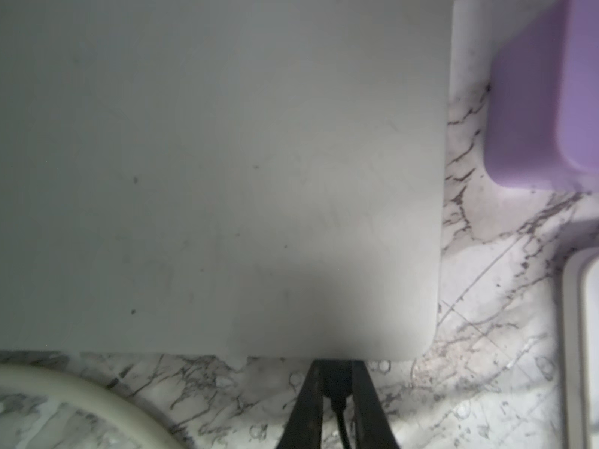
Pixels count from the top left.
Camera distance of the pink adapter seen at 584,130? Answer in a sentence.

It's roughly 5.9 cm from the lens.

how much do we translate the arm in the plane normal to the approach direction to target the pink adapter seen at 584,130
Tell me briefly.

About 6.0 cm right and 8.1 cm up.

